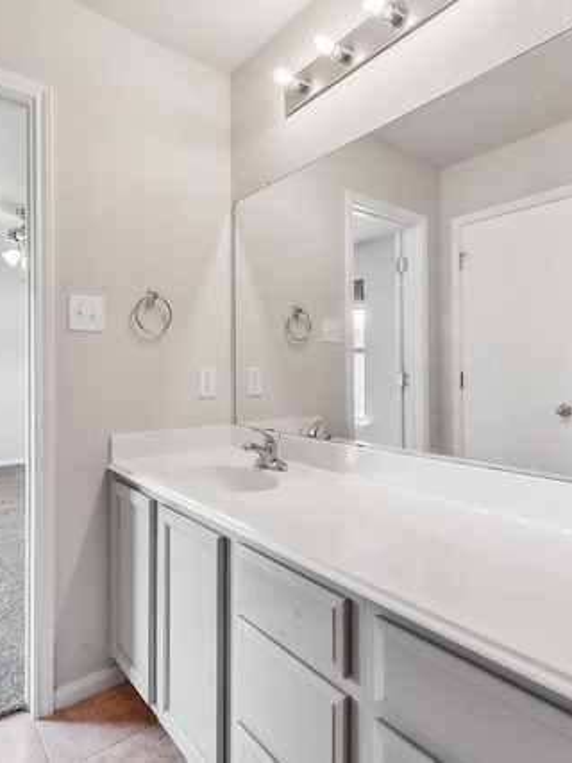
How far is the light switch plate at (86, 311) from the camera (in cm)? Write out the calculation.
Edge pixels: (86, 294), (86, 332)
Real span ≈ 13.1 cm
Apparent span = 332 - 294 = 38 px
Focal length ≈ 450 px
Distance = focal length * real span / apparent span = 450 * 13.1 / 38 = 155.1 cm
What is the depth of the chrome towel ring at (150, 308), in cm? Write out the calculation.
Edge pixels: (151, 290), (151, 339)
Real span ≈ 18.8 cm
Apparent span = 339 - 290 = 49 px
Distance = focal length * real span / apparent span = 450 * 18.8 / 49 = 172.7 cm
